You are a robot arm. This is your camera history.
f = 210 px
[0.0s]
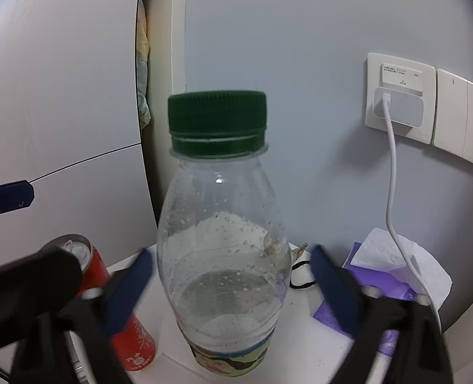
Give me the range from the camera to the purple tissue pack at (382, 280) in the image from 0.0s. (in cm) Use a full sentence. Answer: The scene depth at the purple tissue pack at (382, 280) in the image from 0.0s is 17.9 cm.
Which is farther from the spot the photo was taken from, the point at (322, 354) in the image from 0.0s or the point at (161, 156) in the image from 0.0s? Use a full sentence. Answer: Between the point at (161, 156) in the image from 0.0s and the point at (322, 354) in the image from 0.0s, the one that lies farther from the camera is the point at (161, 156) in the image from 0.0s.
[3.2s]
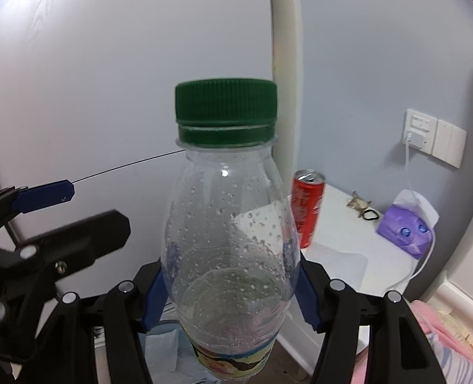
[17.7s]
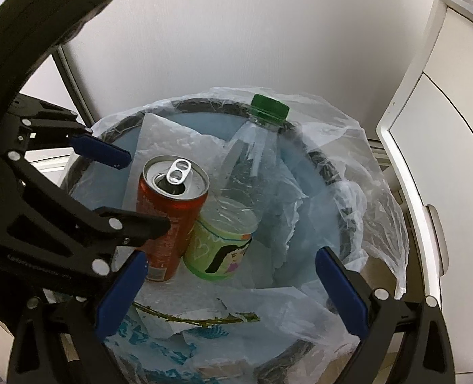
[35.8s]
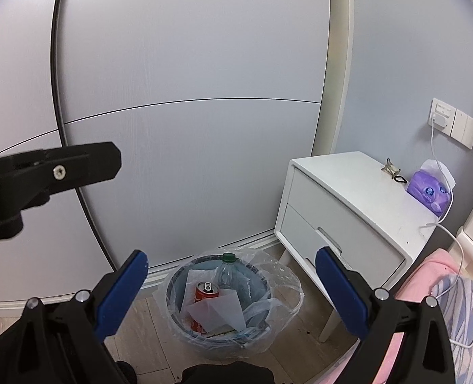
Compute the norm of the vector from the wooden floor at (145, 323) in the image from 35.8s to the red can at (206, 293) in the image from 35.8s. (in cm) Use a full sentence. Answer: Measured point to point, the wooden floor at (145, 323) in the image from 35.8s and the red can at (206, 293) in the image from 35.8s are 41.0 cm apart.
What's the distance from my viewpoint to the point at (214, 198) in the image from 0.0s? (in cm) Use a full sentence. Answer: Measured from the camera, the point at (214, 198) in the image from 0.0s is 7.4 cm away.
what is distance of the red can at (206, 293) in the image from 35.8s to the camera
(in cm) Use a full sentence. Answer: From where the picture was taken, the red can at (206, 293) in the image from 35.8s is about 41.6 cm away.
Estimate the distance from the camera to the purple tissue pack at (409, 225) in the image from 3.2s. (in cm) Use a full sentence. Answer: The camera sees the purple tissue pack at (409, 225) in the image from 3.2s at a depth of 32.2 cm.
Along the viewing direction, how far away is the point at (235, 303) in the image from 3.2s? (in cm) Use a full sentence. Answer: The camera sees the point at (235, 303) in the image from 3.2s at a depth of 7.8 cm.
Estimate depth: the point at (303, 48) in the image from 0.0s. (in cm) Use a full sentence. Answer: The distance between the lens and the point at (303, 48) in the image from 0.0s is 25.5 cm.
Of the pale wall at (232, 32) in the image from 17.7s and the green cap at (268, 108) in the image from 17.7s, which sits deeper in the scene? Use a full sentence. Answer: Of the pale wall at (232, 32) in the image from 17.7s and the green cap at (268, 108) in the image from 17.7s, the one farther from the camera is the pale wall.
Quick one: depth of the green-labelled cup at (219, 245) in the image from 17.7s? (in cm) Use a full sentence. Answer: Seen from the camera, the green-labelled cup at (219, 245) in the image from 17.7s lies at a depth of 18.9 cm.
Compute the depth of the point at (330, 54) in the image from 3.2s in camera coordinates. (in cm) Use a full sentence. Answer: From where the picture was taken, the point at (330, 54) in the image from 3.2s is about 46.6 cm away.
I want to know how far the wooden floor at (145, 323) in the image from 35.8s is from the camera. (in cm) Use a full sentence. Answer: Relative to the camera, the wooden floor at (145, 323) in the image from 35.8s sits at a depth of 59.3 cm.
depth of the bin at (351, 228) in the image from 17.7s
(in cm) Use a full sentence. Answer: Judging by eye, the bin at (351, 228) in the image from 17.7s is 13.0 cm from the camera.
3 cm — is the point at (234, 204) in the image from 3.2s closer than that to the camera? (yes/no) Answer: no
